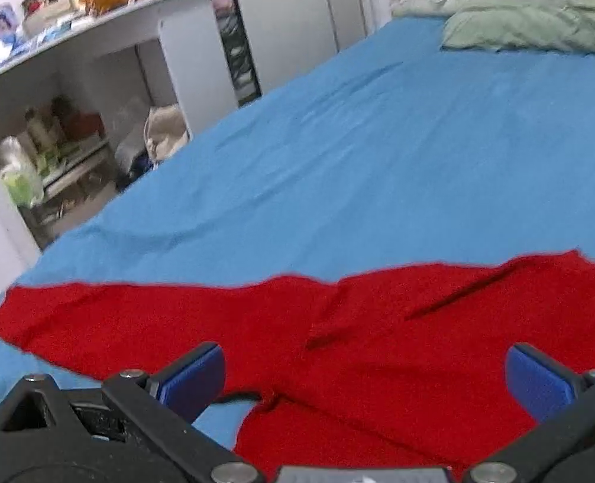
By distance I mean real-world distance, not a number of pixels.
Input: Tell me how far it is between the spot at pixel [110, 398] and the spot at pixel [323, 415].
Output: Estimated: 21.5cm.
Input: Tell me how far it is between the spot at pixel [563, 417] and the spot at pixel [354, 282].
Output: Estimated: 31.6cm.
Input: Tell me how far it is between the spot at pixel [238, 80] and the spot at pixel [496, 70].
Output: Estimated: 71.2cm.
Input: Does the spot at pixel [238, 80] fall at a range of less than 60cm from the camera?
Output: No
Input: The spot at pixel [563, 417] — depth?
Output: 6.5cm, roughly.
